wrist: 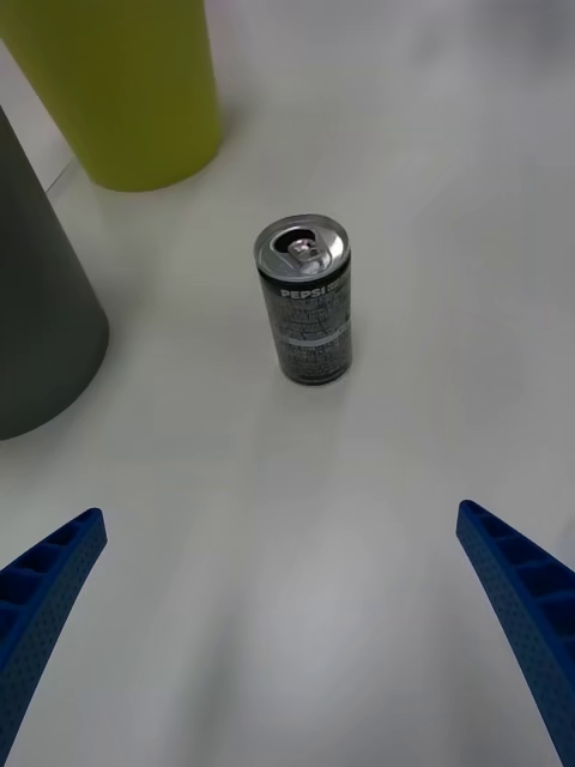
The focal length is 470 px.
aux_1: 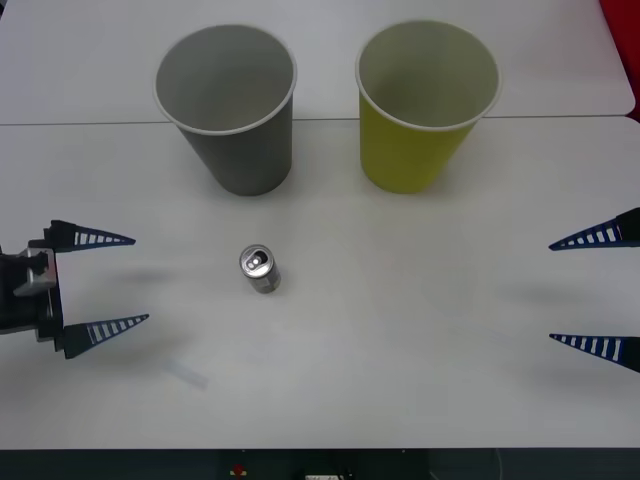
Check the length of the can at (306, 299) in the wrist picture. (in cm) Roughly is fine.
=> About 11 cm, I think.
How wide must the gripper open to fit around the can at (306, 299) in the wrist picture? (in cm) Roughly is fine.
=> About 5 cm, judging by the image.
